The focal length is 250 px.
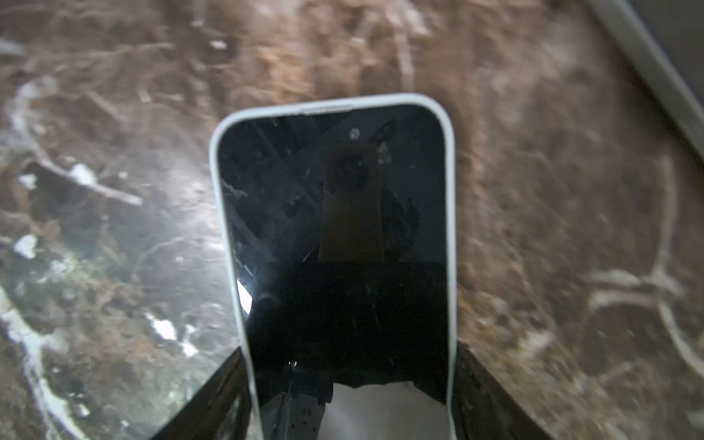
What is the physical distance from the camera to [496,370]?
0.098 meters

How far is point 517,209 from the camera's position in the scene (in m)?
0.088

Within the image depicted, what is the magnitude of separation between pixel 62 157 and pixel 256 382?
0.358 ft

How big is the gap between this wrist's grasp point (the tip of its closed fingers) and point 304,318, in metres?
0.023

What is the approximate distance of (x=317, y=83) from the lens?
8.5 centimetres

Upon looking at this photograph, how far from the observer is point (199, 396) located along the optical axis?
0.067 metres

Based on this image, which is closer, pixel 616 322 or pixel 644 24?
pixel 644 24

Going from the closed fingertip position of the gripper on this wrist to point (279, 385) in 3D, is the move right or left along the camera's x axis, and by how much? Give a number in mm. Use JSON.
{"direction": "left", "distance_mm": 27}

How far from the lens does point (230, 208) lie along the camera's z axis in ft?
0.295

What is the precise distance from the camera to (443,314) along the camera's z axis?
92mm

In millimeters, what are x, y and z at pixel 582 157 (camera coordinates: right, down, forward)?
(79, -20, 84)

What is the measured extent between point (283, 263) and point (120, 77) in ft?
0.278

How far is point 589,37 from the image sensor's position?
79mm

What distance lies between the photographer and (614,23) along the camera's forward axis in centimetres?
7.7

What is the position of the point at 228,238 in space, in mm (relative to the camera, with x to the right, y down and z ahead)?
(-46, 7, 92)

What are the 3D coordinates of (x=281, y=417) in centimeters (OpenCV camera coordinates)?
(-2.8, 7.4, 9.8)

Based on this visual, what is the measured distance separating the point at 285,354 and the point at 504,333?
3.34 inches

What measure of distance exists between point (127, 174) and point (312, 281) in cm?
7.9

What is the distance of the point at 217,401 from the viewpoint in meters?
0.068

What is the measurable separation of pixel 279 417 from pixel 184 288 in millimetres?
61

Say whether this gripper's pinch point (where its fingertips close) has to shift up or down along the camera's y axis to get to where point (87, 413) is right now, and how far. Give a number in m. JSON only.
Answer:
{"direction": "down", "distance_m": 0.031}

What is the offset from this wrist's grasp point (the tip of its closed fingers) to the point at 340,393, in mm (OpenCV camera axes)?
(-4, 14, 2)

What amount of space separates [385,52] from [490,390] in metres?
0.101
